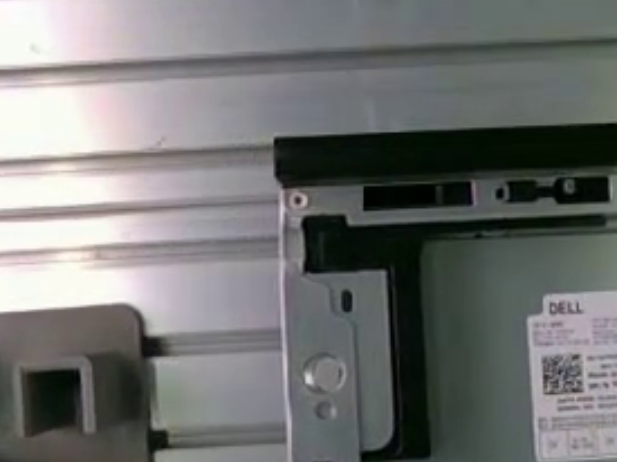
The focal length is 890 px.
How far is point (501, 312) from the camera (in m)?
0.225
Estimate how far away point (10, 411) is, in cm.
37.1
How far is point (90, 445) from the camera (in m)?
0.372
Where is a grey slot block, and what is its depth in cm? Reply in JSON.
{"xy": [61, 393], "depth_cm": 35.7}
